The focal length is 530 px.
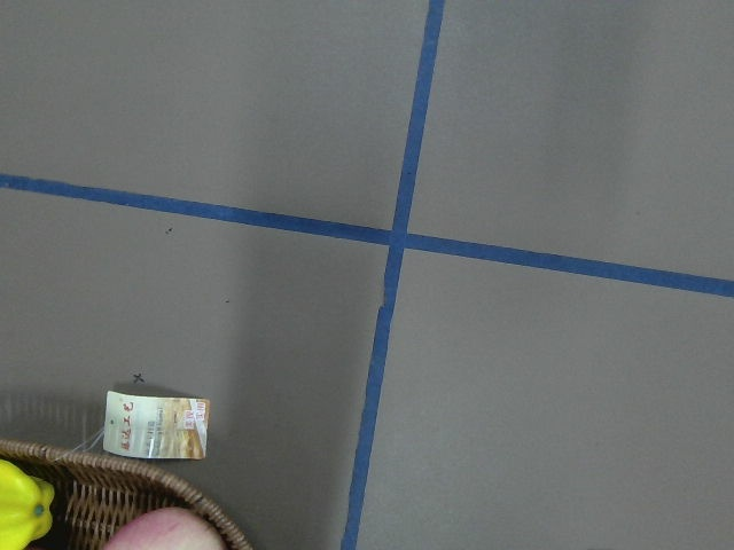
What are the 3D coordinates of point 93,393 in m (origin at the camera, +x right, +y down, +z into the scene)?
(-0.196, 0.086, 0.378)

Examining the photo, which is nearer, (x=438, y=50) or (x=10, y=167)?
(x=438, y=50)

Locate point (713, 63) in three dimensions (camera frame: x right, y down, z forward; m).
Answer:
(0.214, -0.130, 0.327)

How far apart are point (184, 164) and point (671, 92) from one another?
12.67 inches

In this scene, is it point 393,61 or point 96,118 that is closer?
point 393,61

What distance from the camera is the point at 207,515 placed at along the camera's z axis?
32.4 cm

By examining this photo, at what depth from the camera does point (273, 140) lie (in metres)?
0.36

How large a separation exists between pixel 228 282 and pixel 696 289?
0.30 metres

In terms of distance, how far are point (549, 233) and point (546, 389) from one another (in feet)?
0.33

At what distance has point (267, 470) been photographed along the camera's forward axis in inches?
14.34

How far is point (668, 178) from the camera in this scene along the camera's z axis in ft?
1.09

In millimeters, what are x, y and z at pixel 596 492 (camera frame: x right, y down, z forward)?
(147, 141, 340)

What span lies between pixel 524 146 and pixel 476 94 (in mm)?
46

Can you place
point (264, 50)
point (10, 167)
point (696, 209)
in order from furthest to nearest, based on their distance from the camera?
point (10, 167), point (264, 50), point (696, 209)

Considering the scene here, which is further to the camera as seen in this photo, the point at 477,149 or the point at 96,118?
the point at 96,118

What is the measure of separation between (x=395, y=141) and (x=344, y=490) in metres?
0.24

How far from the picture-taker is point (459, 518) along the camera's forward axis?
351 millimetres

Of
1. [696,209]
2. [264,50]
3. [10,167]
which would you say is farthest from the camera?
[10,167]

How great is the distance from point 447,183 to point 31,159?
0.977 feet

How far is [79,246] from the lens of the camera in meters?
0.38

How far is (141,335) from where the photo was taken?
37.4 cm

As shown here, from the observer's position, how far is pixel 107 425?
367 millimetres

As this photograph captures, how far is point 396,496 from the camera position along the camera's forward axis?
1.164 ft
